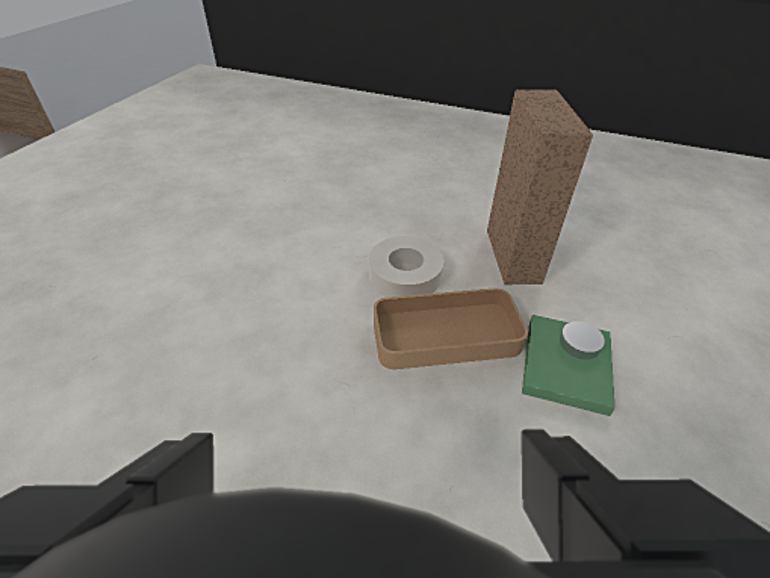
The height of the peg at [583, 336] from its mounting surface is 0.009 metres.
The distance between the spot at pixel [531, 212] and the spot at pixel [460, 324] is 0.106 metres.
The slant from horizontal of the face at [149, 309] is 0 degrees.
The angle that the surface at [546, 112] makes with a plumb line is 90 degrees.
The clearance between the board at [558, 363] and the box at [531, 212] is 0.046 metres.
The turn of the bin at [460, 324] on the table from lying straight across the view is 8 degrees.
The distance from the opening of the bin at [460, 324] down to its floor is 0.017 metres.
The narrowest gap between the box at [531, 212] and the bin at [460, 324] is 0.027 metres.
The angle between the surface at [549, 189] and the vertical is 0 degrees.
